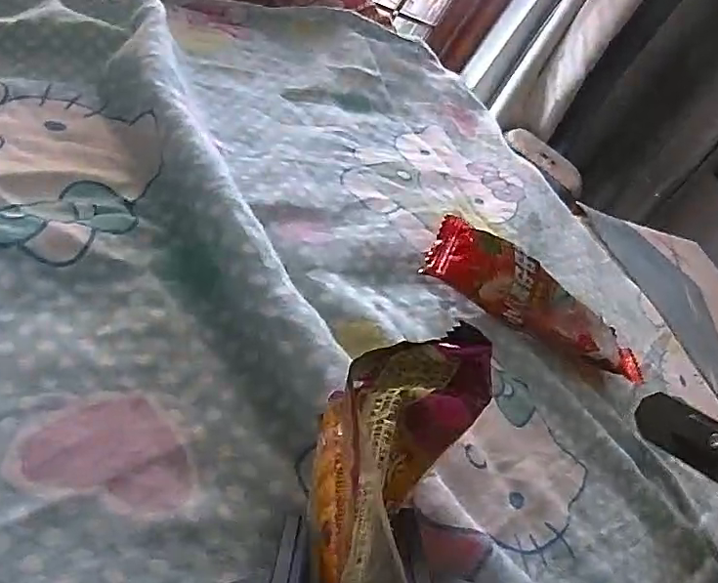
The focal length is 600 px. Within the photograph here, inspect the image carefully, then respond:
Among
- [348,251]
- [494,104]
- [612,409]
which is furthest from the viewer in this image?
[494,104]

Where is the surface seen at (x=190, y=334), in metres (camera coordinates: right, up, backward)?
(-0.041, -0.010, -0.143)

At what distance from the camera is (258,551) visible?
111 millimetres

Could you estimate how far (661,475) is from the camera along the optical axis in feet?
0.70

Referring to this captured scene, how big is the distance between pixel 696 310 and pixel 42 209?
1.04 m

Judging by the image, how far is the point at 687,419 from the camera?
196mm

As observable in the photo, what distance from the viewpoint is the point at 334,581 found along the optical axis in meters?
0.09

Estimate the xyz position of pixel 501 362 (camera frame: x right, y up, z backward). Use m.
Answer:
(0.050, -0.024, -0.208)

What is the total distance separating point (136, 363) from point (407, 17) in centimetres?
198.1

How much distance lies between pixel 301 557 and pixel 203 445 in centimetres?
3.8

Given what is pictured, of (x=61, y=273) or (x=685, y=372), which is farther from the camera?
(x=685, y=372)

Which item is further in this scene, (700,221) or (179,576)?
(700,221)

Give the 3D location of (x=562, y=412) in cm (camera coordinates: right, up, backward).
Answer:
(7.4, -4.2, -20.6)

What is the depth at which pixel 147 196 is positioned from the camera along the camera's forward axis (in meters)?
0.17

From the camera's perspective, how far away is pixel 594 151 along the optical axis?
2.19m

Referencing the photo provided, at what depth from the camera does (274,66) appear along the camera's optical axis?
296 millimetres

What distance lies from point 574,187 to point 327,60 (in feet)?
5.42

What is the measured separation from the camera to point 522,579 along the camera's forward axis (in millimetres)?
129

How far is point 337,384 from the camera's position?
0.460ft

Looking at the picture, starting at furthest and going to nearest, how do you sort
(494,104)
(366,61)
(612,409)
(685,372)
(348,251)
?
(494,104) → (366,61) → (685,372) → (612,409) → (348,251)

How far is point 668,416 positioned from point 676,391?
0.09m

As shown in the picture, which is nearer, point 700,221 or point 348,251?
point 348,251

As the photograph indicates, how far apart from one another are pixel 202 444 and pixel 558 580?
0.10 metres
